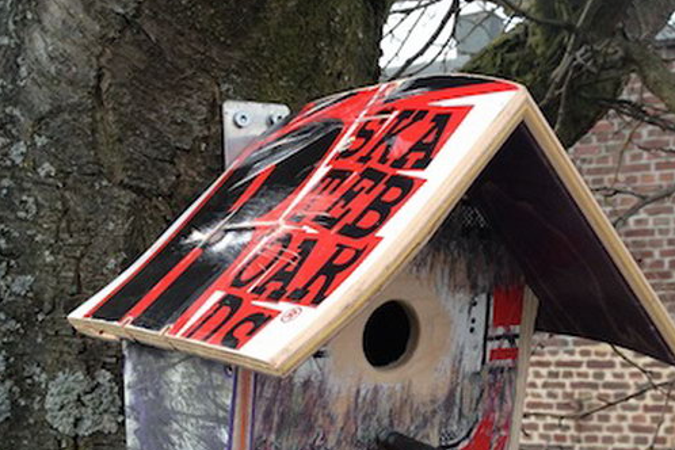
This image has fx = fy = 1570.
the skateboard deck roof @ 373,227 depth value:
80.9 cm.
foreground pick, the spot at pixel 480,118 vs the spot at pixel 27,239:
The spot at pixel 480,118.
distance from camera to the birdhouse @ 358,342:
92.5 cm.
